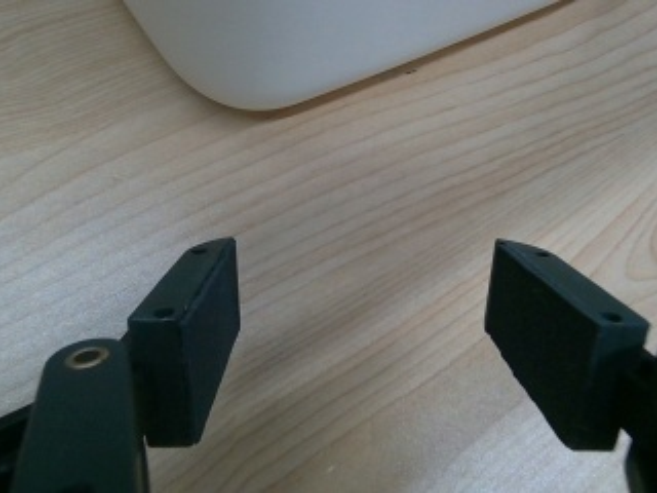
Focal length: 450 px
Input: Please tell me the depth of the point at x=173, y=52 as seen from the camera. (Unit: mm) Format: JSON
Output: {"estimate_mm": 133}
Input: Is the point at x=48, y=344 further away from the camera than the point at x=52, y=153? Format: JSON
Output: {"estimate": false}
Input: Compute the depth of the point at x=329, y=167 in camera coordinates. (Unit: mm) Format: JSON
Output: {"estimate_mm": 152}
